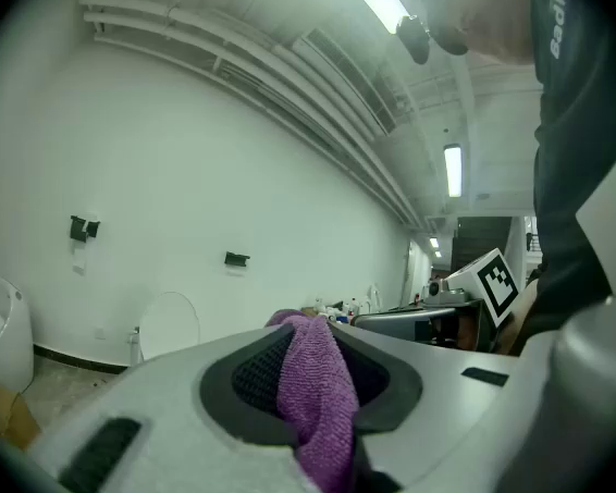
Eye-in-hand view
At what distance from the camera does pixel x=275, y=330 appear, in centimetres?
~9.7 centimetres.

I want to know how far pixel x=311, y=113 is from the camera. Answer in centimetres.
~132.0 centimetres.

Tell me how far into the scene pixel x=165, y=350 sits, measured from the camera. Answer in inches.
~26.5 inches.

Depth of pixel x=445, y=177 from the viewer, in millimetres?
~2033 millimetres.

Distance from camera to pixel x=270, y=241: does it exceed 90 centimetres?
Yep.

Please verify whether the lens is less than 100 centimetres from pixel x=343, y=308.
Nope.

